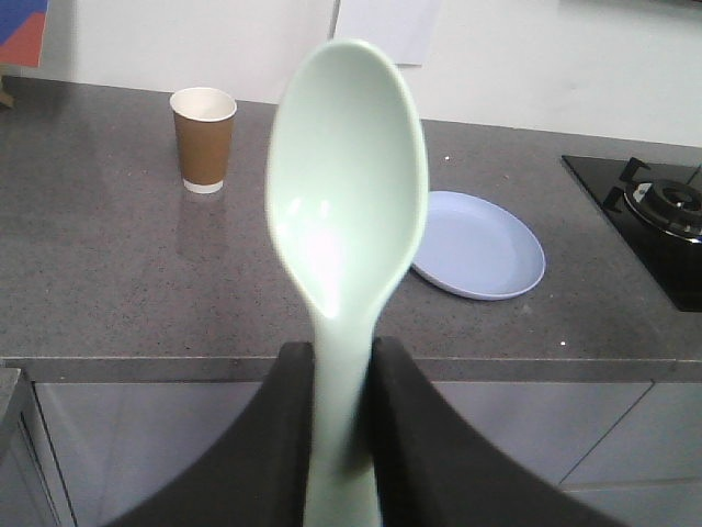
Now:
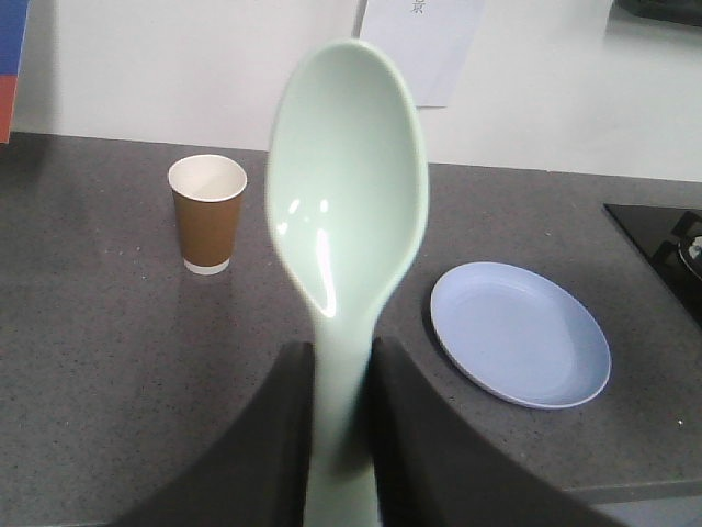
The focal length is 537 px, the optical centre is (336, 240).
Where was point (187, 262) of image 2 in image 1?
[185, 182]
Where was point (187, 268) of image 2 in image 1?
[185, 187]
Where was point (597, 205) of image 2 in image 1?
[555, 157]
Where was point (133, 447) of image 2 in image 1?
[139, 309]
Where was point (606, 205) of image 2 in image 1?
[563, 157]
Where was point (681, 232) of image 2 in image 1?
[628, 177]
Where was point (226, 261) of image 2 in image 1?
[220, 182]
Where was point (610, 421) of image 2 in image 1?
[541, 314]
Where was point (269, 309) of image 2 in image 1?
[255, 221]
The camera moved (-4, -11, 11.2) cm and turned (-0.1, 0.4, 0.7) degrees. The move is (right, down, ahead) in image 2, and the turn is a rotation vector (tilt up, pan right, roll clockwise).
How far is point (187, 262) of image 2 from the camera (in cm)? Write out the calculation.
In image 1: (185, 182)
Lens distortion: small
Without the rotation = (185, 182) rotated by (0.1, -0.4, -0.7) degrees = (180, 183)
Disparity in y = 183 - 262 = -79 px
Pixels from centre = 183 - 240 = -57 px
Depth = (focal length * move down - pixels from centre * move ahead) / disparity = (537 * (-11) - (-57) * 11.2) / (-79) = (-5907 - (-638.4)) / (-79) = -5268.6 / (-79) = 66.7 cm
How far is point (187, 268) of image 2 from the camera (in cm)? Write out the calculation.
In image 1: (185, 187)
Lens distortion: small
Without the rotation = (185, 187) rotated by (0.1, -0.4, -0.7) degrees = (180, 188)
Disparity in y = 188 - 268 = -80 px
Pixels from centre = 188 - 240 = -52 px
Depth = (focal length * move down - pixels from centre * move ahead) / disparity = (537 * (-11) - (-52) * 11.2) / (-80) = (-5907 - (-582.4)) / (-80) = -5324.6 / (-80) = 66.6 cm
